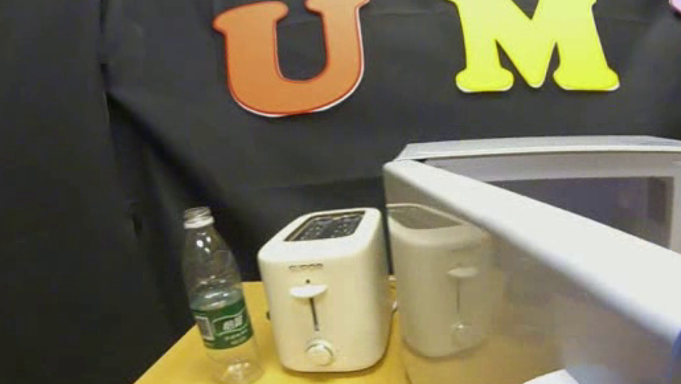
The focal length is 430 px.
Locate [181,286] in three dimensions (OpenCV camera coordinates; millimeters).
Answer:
(-349, 220, 851)

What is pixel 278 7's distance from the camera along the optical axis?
0.789 metres

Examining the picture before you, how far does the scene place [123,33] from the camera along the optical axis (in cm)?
78.7

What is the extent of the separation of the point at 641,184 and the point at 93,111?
0.905 metres

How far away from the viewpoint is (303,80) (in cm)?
79.6

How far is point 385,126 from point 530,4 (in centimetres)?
44.4

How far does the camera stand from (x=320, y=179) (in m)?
0.805

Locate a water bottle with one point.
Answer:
(220,301)

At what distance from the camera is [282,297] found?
41.0cm

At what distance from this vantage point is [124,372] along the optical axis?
705 mm

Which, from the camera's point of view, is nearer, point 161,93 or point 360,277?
point 360,277

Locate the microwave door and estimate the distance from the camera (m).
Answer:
(587,314), 0.097 m

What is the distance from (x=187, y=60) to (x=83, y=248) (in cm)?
46.1

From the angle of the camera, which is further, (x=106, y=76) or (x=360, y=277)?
(x=106, y=76)

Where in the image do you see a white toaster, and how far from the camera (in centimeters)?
[323,290], 39.7 centimeters

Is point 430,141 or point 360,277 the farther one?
point 430,141

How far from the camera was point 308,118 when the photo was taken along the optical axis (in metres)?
0.800

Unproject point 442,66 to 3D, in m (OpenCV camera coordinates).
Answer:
(0.190, -0.283, 0.777)

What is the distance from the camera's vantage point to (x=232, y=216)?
81.9 cm

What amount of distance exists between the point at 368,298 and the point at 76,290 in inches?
22.70
